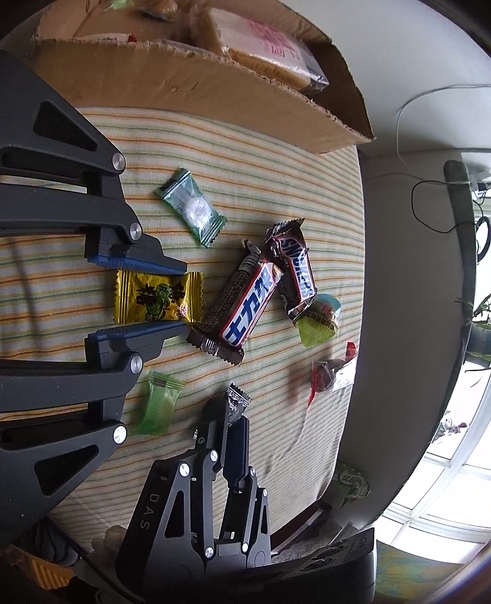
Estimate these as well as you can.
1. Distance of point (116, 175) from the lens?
Approximately 6.8 centimeters.
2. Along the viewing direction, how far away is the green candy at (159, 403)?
Depth: 12.8 centimeters.
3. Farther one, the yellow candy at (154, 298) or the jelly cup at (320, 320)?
It would be the jelly cup.
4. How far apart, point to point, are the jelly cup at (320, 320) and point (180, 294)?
Around 13.1 centimeters, point to point.
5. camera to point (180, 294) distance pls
It's roughly 11.9 centimeters from the lens.
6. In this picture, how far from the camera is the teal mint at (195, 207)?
It's 12.7 centimeters away.
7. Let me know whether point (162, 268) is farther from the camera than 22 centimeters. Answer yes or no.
No.
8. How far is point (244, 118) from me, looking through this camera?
Roughly 12.5 centimeters from the viewpoint.
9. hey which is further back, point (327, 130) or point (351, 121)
The farther one is point (351, 121).
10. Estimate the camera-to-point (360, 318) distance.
About 28.6 centimeters.
